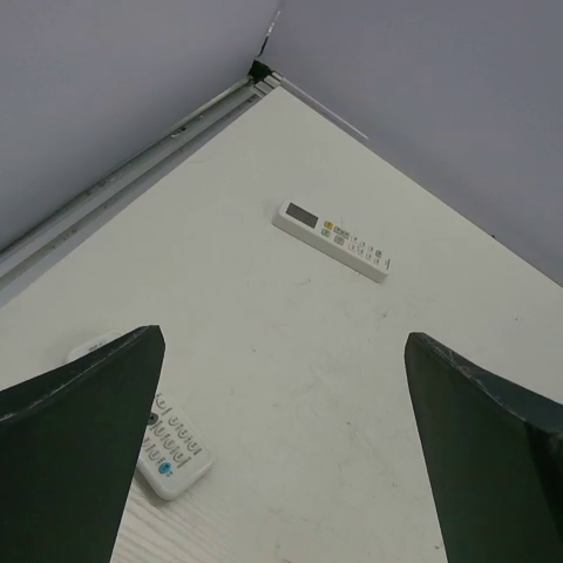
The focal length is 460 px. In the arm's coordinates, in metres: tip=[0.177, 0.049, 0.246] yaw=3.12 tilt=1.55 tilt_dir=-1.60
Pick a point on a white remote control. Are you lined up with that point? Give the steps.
White remote control: at (327, 237)
Going straight down, the gripper lands at: (149, 499)
Offset right in the image ≈ 0.136 m
Offset up in the image ≈ 0.290 m
Image right, in the arm's axes = (cos(yaw), sin(yaw)) = (cos(3.12), sin(3.12)) = (-1.000, 0.022)
Image up, in the arm's axes = (-sin(yaw), cos(yaw)) = (-0.022, -1.000)
Move = offset right · image right + offset up · image up = 0.136 · (-1.000, 0.022) + 0.290 · (-0.022, -1.000) = (-0.142, -0.287) m
Goal = tip + move = (0.177, 0.049) + (-0.142, -0.287) = (0.035, -0.238) m
Distance to move = √((-0.142)² + (-0.287)²) = 0.320 m
Lined up (within 0.02 m)? 0.320 ≥ 0.02, so no
